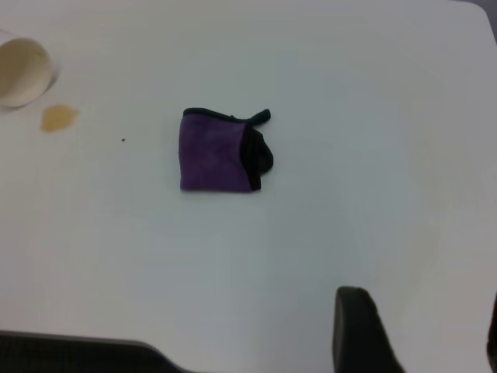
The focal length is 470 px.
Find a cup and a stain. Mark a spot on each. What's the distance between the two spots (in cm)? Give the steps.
Cup: at (26, 65), depth ≈ 62.1 cm
Stain: at (59, 116), depth ≈ 60.7 cm
Difference across the image ≈ 8.4 cm
Depth difference = 62.1 − 60.7 = 1.4 cm
Total distance = √(difference across the image² + depth difference²) = √(8.4² + 1.4²) = 8.5 cm
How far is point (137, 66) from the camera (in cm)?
66.1
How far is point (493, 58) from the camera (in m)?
0.695
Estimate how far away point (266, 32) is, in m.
0.708
